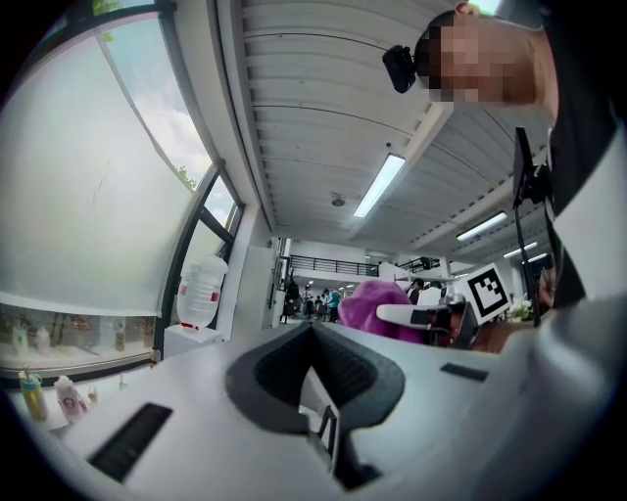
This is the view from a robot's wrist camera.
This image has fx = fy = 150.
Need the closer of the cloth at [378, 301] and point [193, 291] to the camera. cloth at [378, 301]
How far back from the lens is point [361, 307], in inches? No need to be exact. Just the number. 9
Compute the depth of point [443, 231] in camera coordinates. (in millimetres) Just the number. 2672
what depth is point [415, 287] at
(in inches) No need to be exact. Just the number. 88
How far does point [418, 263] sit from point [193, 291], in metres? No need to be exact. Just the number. 5.49
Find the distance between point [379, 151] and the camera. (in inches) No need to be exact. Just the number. 59
